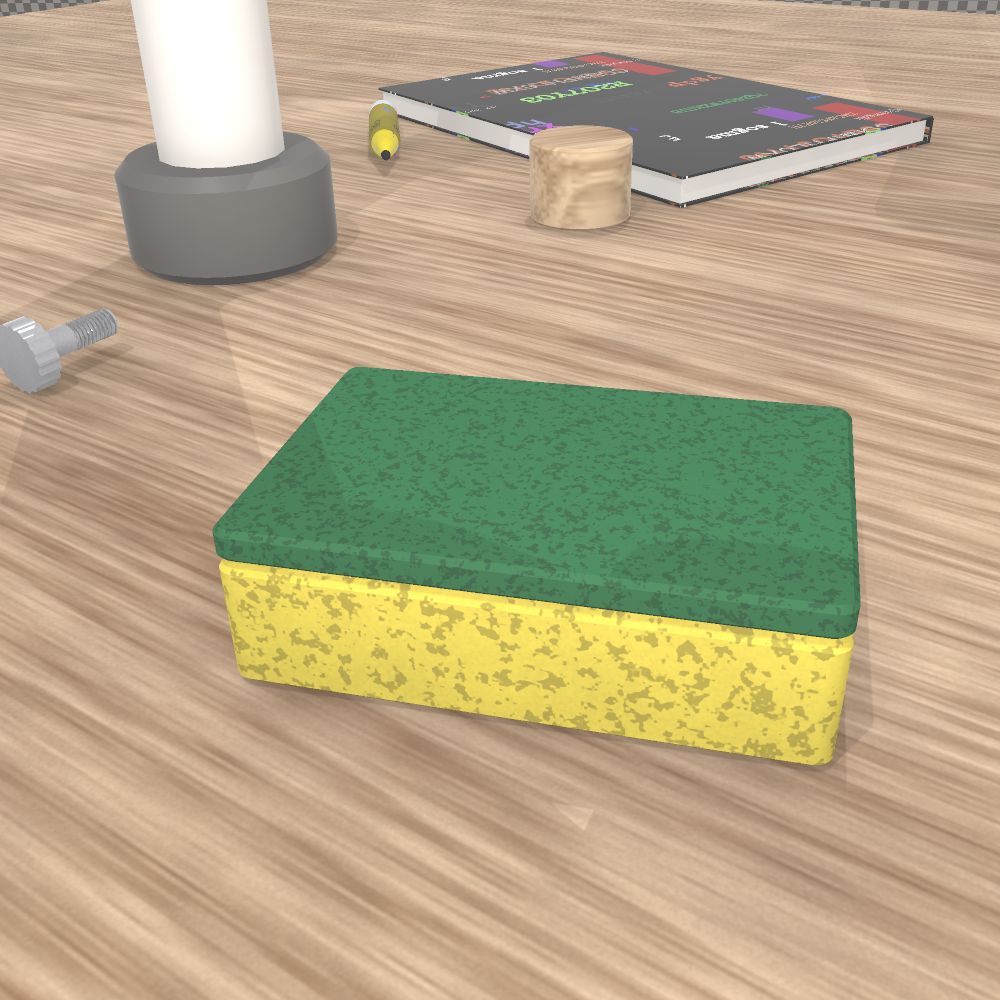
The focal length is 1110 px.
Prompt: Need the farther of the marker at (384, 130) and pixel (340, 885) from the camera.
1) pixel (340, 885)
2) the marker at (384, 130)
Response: 2

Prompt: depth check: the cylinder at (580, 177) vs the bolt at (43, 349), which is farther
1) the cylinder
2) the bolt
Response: 1

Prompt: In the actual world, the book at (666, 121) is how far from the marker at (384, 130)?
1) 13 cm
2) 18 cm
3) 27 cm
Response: 1

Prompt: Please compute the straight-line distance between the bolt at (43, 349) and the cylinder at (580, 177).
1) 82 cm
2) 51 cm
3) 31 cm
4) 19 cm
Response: 4

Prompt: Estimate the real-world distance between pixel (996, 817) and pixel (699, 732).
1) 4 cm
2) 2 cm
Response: 1

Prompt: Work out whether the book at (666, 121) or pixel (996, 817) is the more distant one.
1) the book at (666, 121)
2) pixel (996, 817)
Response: 1

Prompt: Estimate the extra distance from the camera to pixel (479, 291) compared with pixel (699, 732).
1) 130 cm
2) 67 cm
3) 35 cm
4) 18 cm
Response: 4

